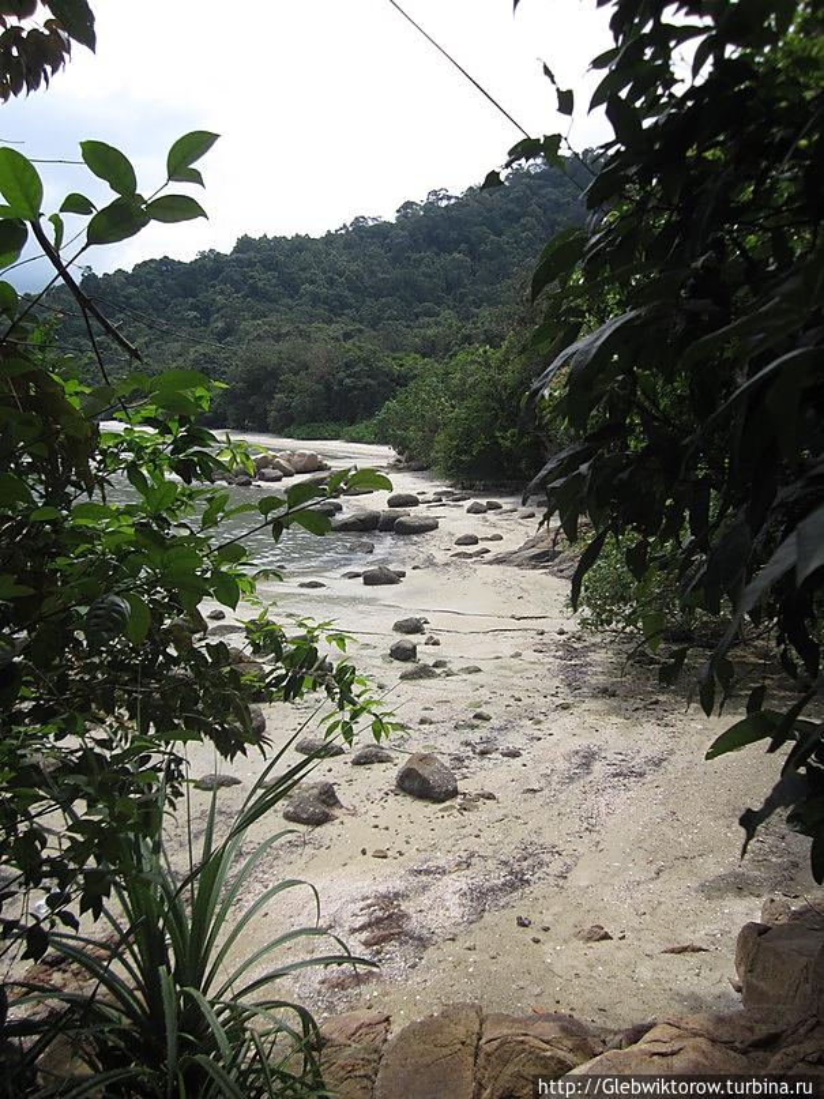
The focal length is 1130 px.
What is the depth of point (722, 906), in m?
6.105
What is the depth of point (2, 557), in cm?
367.5
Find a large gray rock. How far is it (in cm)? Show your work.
Pixel: (783, 966)
Opposite edges: (779, 1015), (791, 913)
Apparent span = √((791 - 779)² + (1015 - 913)²) = 103 px
Actual span ≈ 45.0 cm
Depth = focal length × actual span / apparent span = 1130 × 45.0 / 103 = 493.7 cm
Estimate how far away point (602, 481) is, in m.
3.549
